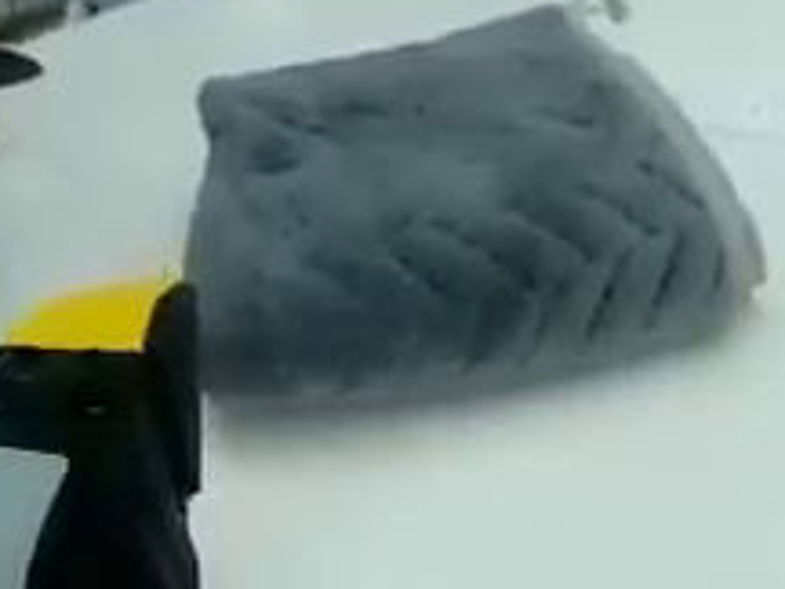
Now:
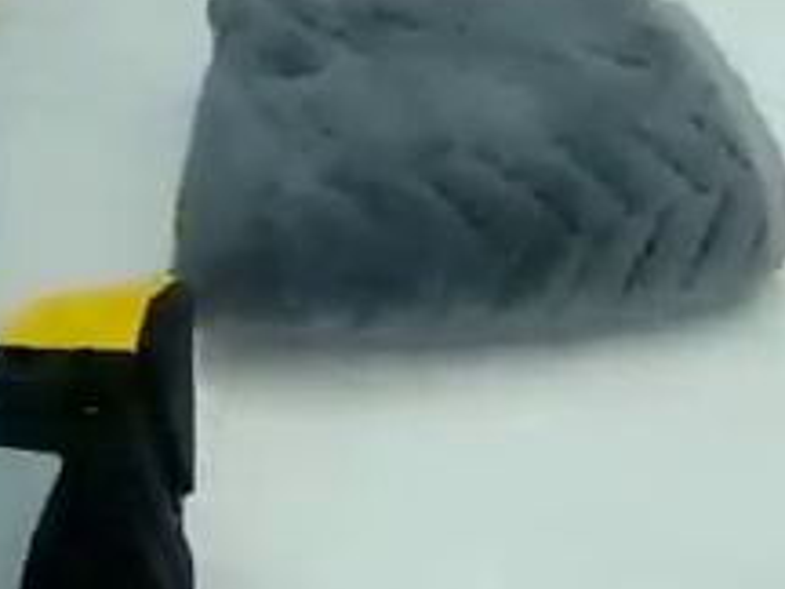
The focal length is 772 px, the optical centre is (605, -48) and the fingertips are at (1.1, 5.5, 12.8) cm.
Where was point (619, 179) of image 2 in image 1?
[576, 233]
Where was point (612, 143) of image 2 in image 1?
[563, 200]
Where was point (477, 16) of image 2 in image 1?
[437, 97]
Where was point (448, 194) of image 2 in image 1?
[412, 265]
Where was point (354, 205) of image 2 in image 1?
[332, 284]
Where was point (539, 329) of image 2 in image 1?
[511, 379]
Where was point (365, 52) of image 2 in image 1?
[340, 143]
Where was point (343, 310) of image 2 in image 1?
[330, 377]
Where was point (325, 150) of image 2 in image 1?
[304, 236]
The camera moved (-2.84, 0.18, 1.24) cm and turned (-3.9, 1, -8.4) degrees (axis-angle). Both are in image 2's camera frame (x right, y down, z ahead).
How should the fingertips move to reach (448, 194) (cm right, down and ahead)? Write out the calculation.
In image 1: (412, 265)
Lens distortion: too large to triangulate
Depth ≈ 18.9 cm
Right of the camera ≈ -4.0 cm
Down from the camera ≈ 6.2 cm
From the fingertips = (right, down, depth) - fingertips = (-4.0, 6.2, 18.9) - (1.1, 5.5, 12.8) = (-5.1, 0.7, 6.1) cm
Between the fingers? no
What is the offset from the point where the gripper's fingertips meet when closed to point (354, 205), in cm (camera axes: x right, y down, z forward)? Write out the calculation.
In image 1: (332, 284)
Lens distortion: too large to triangulate
Depth ≈ 18.3 cm
Right of the camera ≈ -6.4 cm
Down from the camera ≈ 6.5 cm
From the fingertips = (right, down, depth) - fingertips = (-6.4, 6.5, 18.3) - (1.1, 5.5, 12.8) = (-7.5, 1.0, 5.5) cm
Between the fingers? no
